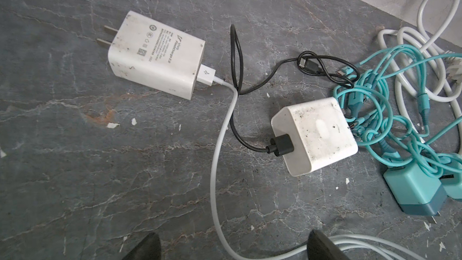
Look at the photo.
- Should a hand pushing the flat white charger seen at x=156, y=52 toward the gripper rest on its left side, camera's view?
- Yes.
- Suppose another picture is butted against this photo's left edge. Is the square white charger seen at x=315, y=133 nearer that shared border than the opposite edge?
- No.
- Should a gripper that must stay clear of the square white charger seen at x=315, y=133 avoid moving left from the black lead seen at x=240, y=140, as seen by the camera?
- No.
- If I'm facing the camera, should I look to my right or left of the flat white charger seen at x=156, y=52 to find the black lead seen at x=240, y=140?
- Left.
